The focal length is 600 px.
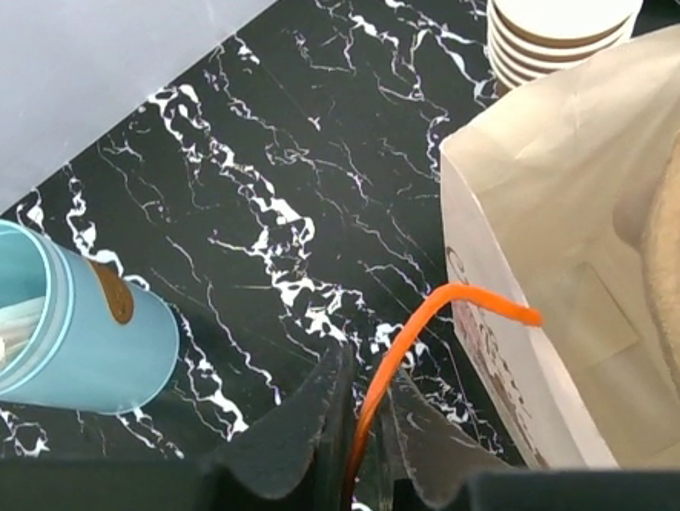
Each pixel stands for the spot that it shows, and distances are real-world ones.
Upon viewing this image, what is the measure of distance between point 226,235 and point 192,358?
10.5cm

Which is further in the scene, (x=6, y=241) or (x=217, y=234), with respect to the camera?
(x=217, y=234)

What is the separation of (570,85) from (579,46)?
0.156 meters

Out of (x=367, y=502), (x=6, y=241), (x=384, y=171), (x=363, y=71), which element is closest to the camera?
(x=6, y=241)

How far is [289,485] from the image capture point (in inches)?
2.64

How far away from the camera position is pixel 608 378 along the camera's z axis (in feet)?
1.330

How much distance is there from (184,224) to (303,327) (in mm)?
143

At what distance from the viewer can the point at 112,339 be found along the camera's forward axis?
1.321 ft

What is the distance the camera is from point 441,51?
52.1 centimetres

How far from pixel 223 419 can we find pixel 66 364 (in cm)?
13.1

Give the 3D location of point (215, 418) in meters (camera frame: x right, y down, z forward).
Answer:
(-0.096, 0.126, 0.460)

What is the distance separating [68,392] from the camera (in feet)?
1.293

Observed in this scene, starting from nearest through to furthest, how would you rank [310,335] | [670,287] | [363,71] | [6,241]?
[670,287] < [6,241] < [310,335] < [363,71]

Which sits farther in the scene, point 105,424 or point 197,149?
point 197,149

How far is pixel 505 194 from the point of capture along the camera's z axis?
23.5 cm

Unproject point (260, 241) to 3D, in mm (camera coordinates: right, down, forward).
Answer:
(-65, -11, 500)

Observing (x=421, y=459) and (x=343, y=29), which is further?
(x=343, y=29)

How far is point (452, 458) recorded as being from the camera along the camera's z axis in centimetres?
8.2

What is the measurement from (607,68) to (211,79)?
1.410 feet

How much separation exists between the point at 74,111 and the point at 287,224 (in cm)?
21.4

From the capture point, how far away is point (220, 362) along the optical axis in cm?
47.4

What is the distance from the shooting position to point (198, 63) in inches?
22.57

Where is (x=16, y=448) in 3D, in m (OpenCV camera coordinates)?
(-0.264, 0.158, 0.488)
